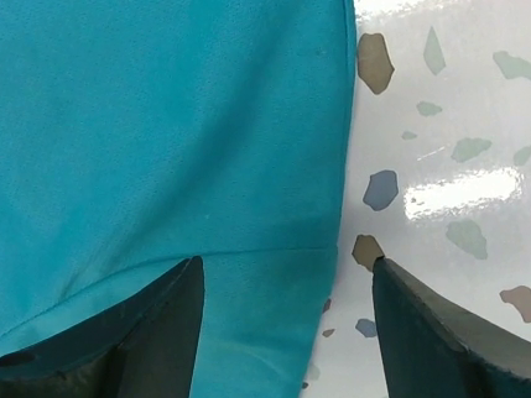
The off-center distance of the teal cloth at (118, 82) from the gripper centerline is 6.1 centimetres left.
The remaining forward travel before the fingers are even with the teal cloth is 6.6 centimetres.
